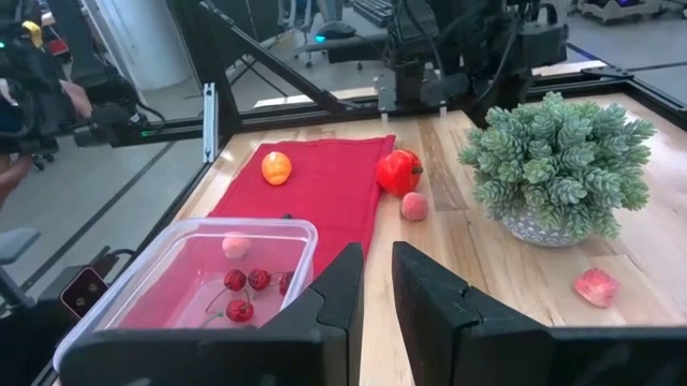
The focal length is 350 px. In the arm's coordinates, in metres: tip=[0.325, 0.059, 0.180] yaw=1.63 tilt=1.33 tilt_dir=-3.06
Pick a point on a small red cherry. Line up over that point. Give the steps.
Small red cherry: at (259, 278)
Spot straight below the gripper: below the image
Error right in the image ≈ -0.118 m
Error up in the image ≈ 0.165 m
Image right, in the arm's axes = (cos(yaw), sin(yaw)) = (cos(1.63), sin(1.63)) = (-0.059, 0.998)
Image up, in the arm's axes = (-sin(yaw), cos(yaw)) = (-0.998, -0.059)
Move = error right · image right + error up · image up = -0.118 · (-0.059, 0.998) + 0.165 · (-0.998, -0.059) = (-0.158, -0.127) m
Goal = tip + move = (0.325, 0.059) + (-0.158, -0.127) = (0.167, -0.068) m
Distance to move = √((-0.158)² + (-0.127)²) = 0.203 m
Already lined up (within 0.02 m)? 0.203 ≥ 0.02, so no
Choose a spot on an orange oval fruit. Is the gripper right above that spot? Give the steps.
Orange oval fruit: at (277, 167)
Spot straight below the gripper: below the image
Error right in the image ≈ -0.128 m
Error up in the image ≈ 0.368 m
Image right, in the arm's axes = (cos(yaw), sin(yaw)) = (cos(1.63), sin(1.63)) = (-0.059, 0.998)
Image up, in the arm's axes = (-sin(yaw), cos(yaw)) = (-0.998, -0.059)
Move = error right · image right + error up · image up = -0.128 · (-0.059, 0.998) + 0.368 · (-0.998, -0.059) = (-0.360, -0.149) m
Goal = tip + move = (0.325, 0.059) + (-0.360, -0.149) = (-0.035, -0.090) m
Distance to move = √((-0.360)² + (-0.149)²) = 0.390 m
Lined up (within 0.02 m)? 0.390 ≥ 0.02, so no
